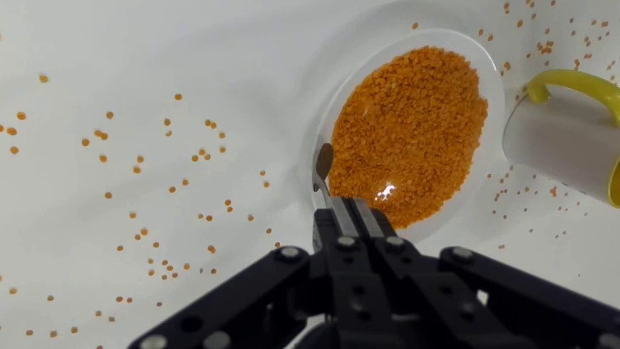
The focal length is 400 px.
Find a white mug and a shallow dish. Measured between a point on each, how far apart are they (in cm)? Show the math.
White mug: pixel (563, 134), depth ≈ 32.5 cm
Shallow dish: pixel (493, 127), depth ≈ 33.6 cm
Difference across the image ≈ 5.2 cm
Depth difference = 33.6 - 32.5 = 1.1 cm
Total distance = √(difference across the image² + depth difference²) = √(5.2² + 1.1²) = 5.3 cm
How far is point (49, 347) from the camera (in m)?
0.287
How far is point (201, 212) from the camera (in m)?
0.290
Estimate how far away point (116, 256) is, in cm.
27.9
